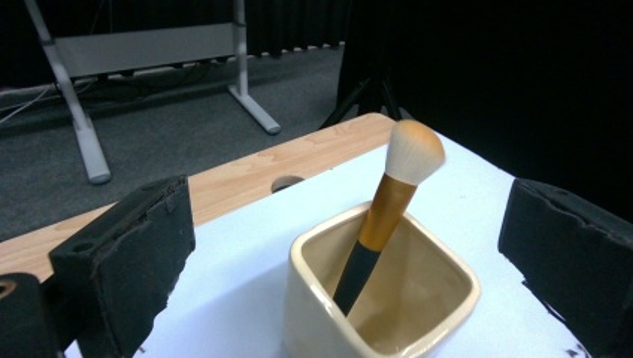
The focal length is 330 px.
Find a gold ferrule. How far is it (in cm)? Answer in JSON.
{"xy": [394, 193], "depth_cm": 18.5}
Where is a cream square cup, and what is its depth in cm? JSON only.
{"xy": [418, 297], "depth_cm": 21.2}
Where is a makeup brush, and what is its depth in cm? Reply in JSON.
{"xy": [414, 151], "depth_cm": 17.4}
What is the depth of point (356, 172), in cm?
40.8
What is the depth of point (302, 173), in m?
0.426
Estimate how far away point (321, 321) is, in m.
0.156
